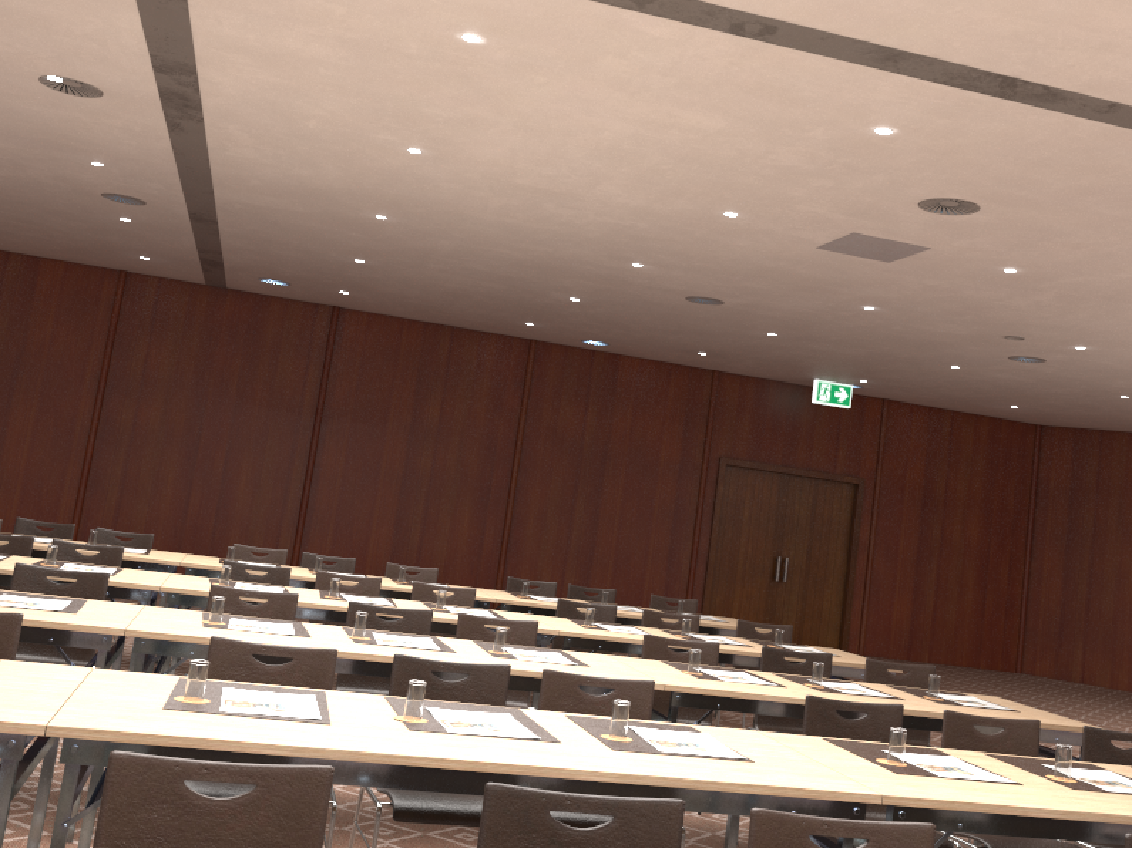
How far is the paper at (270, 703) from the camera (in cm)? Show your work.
Opposite edges: (220, 700), (319, 707)
Physical size ≈ 29.5 cm
Size in the image = √((319 - 220)² + (707 - 700)²) = 99 px
Focal length ≈ 1260 px
Distance = focal length · physical size / size in the image = 1260 · 29.5 / 99 = 375.5 cm
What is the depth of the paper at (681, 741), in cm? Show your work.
Opposite edges: (628, 729), (748, 759)
Physical size ≈ 39.7 cm
Size in the image = √((748 - 628)² + (759 - 729)²) = 124 px
Distance = focal length · physical size / size in the image = 1260 · 39.7 / 124 = 403.4 cm
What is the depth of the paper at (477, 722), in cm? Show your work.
Opposite edges: (428, 707), (539, 737)
Physical size ≈ 35.7 cm
Size in the image = √((539 - 428)² + (737 - 707)²) = 115 px
Distance = focal length · physical size / size in the image = 1260 · 35.7 / 115 = 391.1 cm
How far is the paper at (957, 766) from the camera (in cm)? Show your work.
Opposite edges: (884, 750), (1013, 781)
Physical size ≈ 45.4 cm
Size in the image = √((1013 - 884)² + (781 - 750)²) = 133 px
Distance = focal length · physical size / size in the image = 1260 · 45.4 / 133 = 430.1 cm
